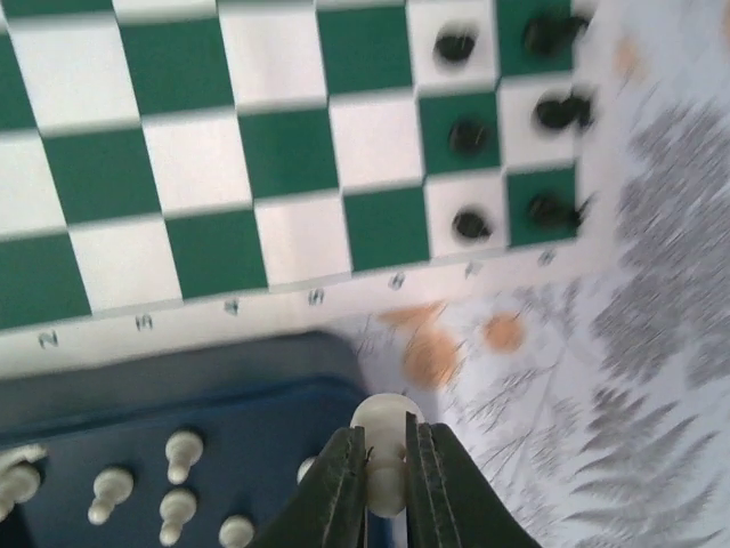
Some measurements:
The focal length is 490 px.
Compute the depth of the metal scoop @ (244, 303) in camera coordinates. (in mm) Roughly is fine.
I can't tell, because I don't see any metal scoop.
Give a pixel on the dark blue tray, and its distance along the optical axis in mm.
(128, 383), 189 millimeters
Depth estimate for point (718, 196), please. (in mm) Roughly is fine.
About 239 millimeters.
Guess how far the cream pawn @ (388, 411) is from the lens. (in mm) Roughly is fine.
About 99 millimeters.
